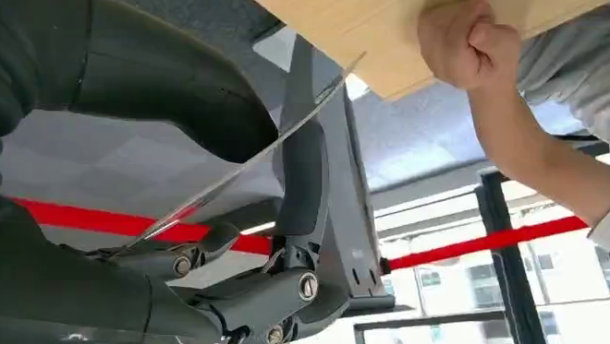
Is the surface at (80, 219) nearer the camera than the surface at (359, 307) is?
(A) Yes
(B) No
A
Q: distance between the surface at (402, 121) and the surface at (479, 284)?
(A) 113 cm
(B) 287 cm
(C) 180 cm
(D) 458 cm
C
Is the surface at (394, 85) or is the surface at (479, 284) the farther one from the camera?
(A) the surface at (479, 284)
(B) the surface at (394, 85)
A
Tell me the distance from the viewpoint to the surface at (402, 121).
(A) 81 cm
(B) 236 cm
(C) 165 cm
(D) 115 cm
B
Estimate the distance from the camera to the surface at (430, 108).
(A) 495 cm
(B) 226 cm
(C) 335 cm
B
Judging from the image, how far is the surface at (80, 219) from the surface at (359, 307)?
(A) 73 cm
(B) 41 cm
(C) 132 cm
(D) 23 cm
A
